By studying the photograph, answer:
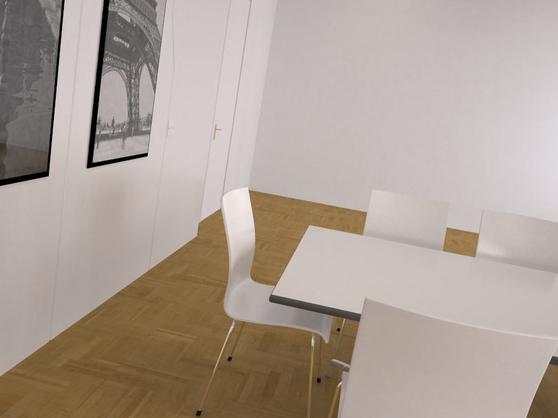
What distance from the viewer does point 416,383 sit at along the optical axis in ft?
4.91

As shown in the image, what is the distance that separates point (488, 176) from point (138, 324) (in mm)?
5743

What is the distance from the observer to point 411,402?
4.99ft

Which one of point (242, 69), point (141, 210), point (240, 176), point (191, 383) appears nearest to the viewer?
point (191, 383)

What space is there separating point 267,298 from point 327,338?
410mm

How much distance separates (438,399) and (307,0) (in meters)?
6.85

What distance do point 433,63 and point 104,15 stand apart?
5.59 m

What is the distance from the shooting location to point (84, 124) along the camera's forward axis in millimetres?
2726

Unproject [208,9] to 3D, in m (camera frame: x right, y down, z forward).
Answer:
(-0.54, -1.55, 4.26)

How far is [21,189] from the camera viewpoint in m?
2.31

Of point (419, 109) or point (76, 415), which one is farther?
point (419, 109)

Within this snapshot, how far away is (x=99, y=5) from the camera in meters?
2.64

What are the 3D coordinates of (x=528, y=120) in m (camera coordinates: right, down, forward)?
(3.25, -1.16, 7.30)

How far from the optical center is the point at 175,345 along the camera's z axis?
2.99 m

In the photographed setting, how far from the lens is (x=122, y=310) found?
10.9 feet

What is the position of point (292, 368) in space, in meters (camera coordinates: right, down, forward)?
(0.07, 0.85, 2.97)

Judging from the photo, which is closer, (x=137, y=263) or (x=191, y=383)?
(x=191, y=383)

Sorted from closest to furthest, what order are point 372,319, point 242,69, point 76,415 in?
point 372,319
point 76,415
point 242,69

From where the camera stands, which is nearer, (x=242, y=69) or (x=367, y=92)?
(x=242, y=69)

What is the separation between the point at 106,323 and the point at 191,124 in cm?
185

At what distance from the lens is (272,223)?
6.19 meters

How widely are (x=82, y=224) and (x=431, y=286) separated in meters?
1.78

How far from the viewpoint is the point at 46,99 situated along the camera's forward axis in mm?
2331
